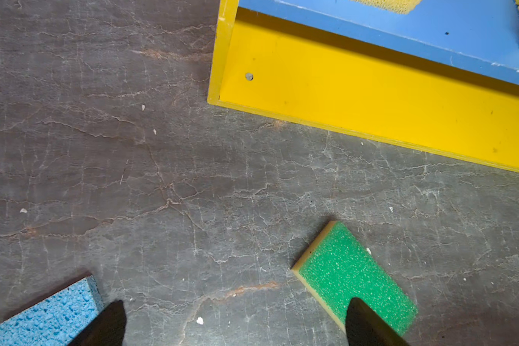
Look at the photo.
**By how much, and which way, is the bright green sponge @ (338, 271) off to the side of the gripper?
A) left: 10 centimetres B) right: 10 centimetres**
B

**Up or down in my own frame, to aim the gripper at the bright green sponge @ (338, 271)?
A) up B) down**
B

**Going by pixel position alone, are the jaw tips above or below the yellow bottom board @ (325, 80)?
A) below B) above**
A

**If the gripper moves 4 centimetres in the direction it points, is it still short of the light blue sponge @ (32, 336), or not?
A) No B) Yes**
B

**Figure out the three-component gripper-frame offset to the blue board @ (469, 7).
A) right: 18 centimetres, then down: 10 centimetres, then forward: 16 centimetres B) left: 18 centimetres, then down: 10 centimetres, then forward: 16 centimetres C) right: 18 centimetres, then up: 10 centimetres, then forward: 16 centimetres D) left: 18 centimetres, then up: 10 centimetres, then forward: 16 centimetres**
C

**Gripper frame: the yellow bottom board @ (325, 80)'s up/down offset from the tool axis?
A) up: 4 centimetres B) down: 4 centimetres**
A

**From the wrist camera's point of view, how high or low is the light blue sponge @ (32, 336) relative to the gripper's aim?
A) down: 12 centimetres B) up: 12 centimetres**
A

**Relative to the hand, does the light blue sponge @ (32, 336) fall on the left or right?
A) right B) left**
B

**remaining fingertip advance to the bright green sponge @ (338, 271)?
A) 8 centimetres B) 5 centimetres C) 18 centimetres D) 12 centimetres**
D

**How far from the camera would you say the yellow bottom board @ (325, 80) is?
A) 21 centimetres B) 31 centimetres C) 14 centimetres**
B

